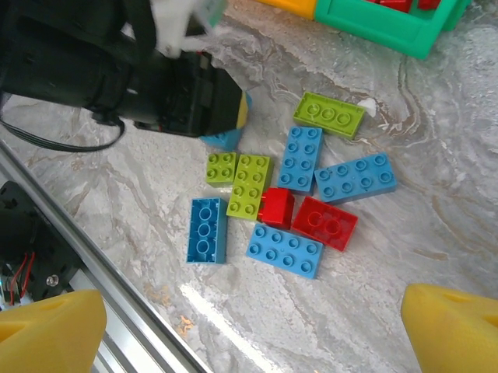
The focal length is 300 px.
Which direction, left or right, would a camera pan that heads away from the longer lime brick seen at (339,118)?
left
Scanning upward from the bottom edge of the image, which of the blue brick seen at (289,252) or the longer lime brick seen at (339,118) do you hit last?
the longer lime brick
